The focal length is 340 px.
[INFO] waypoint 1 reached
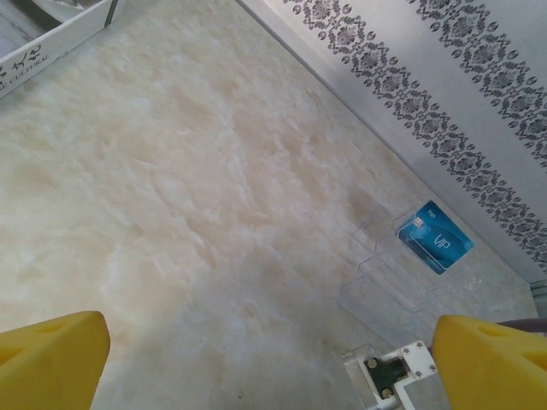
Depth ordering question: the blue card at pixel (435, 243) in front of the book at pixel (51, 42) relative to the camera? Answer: No
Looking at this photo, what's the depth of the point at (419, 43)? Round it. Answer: Roughly 55 centimeters
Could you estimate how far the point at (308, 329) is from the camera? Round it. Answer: Roughly 34 centimeters
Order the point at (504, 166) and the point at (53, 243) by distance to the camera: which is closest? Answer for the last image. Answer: The point at (53, 243)
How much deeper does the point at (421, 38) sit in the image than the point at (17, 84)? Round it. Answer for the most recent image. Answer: Roughly 29 centimeters
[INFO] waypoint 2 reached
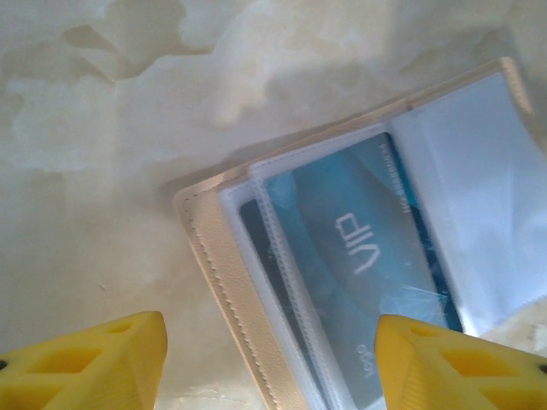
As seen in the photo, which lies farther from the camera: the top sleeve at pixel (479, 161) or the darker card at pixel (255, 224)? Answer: The top sleeve
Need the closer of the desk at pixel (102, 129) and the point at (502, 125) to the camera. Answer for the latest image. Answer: The desk at pixel (102, 129)
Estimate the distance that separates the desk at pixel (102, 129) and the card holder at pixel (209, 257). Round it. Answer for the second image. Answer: Roughly 5 centimeters
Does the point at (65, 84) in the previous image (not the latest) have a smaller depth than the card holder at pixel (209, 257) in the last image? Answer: No
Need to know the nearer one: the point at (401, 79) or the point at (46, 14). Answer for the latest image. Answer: The point at (46, 14)
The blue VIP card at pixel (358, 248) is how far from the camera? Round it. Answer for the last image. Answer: Roughly 12 centimeters
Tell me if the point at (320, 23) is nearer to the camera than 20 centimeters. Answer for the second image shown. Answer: Yes
